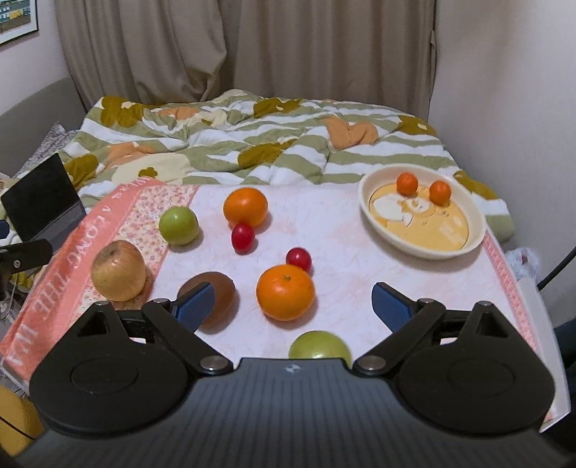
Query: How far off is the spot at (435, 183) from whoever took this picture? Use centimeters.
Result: 38.1 cm
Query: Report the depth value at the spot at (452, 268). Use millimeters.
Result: 302 mm
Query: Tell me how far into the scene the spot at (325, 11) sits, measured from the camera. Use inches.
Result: 40.9 in
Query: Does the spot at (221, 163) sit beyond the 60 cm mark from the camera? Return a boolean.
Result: True
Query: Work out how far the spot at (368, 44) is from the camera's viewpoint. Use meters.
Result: 1.154 m
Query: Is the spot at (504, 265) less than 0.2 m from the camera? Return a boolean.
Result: False
